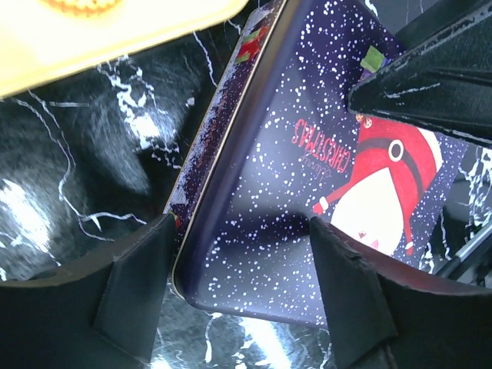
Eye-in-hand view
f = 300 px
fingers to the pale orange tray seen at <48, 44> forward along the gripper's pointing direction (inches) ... 2.4
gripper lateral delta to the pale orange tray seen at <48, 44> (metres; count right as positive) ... -0.093
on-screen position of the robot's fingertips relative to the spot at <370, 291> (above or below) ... above
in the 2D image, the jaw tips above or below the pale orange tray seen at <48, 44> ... below
